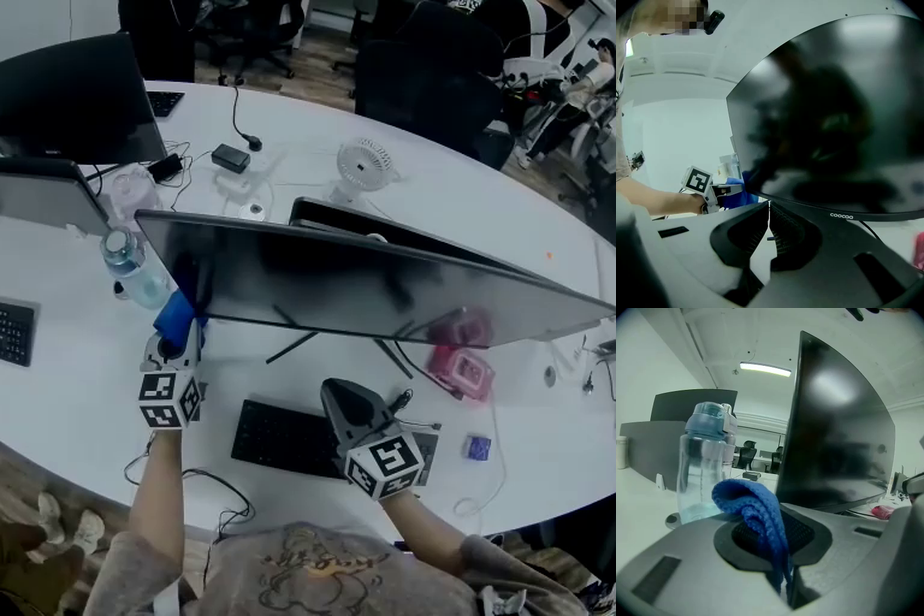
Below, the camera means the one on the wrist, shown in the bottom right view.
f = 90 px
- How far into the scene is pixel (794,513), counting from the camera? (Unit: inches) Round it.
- I'd estimate 3 inches.
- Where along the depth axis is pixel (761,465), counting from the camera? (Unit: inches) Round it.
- Around 116 inches.
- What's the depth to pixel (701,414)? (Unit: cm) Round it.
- 11 centimetres, roughly.
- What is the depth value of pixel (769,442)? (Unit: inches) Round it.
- Pixel (769,442) sits about 134 inches away.
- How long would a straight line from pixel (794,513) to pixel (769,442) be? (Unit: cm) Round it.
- Straight line: 342 centimetres.
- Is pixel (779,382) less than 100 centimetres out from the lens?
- No.
